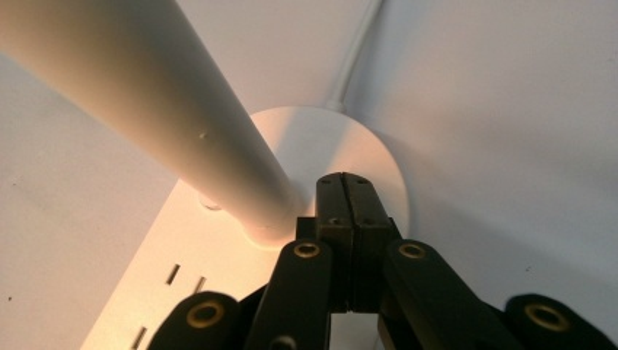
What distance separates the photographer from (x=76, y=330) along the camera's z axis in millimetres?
150

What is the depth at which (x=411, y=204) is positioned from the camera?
14.3 cm

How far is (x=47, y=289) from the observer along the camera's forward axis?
0.534ft

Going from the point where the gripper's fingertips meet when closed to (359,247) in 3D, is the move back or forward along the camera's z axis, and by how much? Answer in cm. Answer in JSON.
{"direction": "back", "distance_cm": 4.0}

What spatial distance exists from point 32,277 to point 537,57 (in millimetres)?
287

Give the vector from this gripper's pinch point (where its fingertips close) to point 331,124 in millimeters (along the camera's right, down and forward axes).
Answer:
(1, -28, 22)

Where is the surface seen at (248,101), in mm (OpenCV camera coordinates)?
(-35, -43, 187)

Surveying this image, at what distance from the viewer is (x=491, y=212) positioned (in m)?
0.135

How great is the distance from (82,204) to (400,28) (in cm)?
21.1

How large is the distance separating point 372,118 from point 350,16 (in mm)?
77

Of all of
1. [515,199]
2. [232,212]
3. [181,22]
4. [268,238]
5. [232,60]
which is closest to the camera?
[181,22]

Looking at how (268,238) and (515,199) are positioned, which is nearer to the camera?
(268,238)

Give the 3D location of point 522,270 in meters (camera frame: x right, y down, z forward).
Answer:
(0.084, 0.038, 0.124)

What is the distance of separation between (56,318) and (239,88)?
15.3 cm

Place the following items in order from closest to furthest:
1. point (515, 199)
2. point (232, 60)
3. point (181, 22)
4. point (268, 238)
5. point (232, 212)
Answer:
point (181, 22) < point (232, 212) < point (268, 238) < point (515, 199) < point (232, 60)

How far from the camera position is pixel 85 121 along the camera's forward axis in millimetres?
209

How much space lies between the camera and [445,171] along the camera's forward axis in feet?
0.481

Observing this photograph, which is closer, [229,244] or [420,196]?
[229,244]

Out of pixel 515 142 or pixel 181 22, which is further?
pixel 515 142

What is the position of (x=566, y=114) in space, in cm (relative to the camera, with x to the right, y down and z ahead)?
(11.9, -2.8, 14.5)

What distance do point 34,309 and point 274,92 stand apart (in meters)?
0.168

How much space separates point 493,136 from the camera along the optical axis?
0.486ft

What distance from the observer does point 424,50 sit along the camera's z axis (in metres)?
0.176

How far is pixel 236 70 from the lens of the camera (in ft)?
0.651

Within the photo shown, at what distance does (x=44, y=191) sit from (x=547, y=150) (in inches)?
10.73

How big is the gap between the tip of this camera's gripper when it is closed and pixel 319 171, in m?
0.016

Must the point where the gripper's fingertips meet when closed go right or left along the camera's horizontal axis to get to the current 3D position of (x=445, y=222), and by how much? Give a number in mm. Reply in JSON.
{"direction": "right", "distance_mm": 51}
